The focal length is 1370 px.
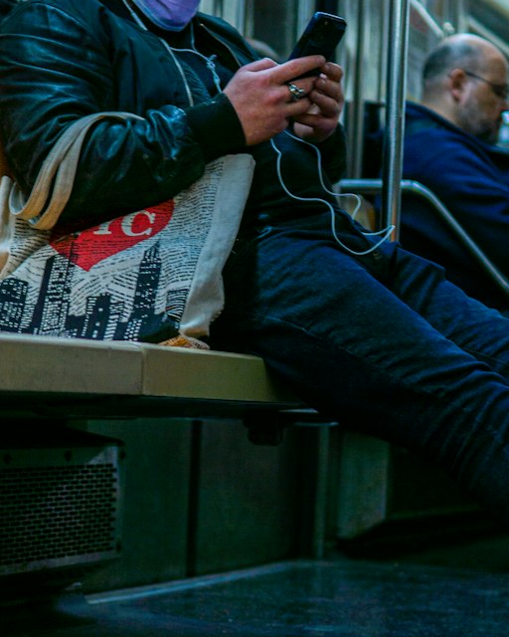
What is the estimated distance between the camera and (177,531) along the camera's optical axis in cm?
338

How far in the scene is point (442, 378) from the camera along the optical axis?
214cm

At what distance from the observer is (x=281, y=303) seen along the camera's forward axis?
2222 millimetres

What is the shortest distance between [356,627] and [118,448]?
1.95 feet

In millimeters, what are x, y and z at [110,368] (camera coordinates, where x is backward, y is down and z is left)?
(-1784, 65, 187)

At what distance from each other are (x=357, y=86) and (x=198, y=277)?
240cm

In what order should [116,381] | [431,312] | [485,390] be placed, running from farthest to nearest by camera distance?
[431,312] → [485,390] → [116,381]

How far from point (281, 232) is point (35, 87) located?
0.48m

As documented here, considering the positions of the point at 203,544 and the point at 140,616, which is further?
the point at 203,544

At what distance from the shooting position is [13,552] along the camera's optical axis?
2498mm

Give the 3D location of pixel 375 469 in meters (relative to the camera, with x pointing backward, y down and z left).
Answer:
(-4.01, 0.44, -0.35)

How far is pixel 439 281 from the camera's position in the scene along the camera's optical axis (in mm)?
2571

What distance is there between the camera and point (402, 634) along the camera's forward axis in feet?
8.59

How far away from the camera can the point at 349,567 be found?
12.5ft

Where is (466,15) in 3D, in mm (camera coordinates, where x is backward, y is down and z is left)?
(-5540, -1226, -860)

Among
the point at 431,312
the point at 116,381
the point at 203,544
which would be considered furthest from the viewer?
the point at 203,544

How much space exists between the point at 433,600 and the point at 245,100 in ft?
4.64

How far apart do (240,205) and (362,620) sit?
1.00 metres

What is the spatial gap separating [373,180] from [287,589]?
3.92 ft

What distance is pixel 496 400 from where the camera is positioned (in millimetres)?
2119

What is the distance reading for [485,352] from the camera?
2.43m

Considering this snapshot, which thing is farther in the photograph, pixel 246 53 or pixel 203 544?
pixel 203 544
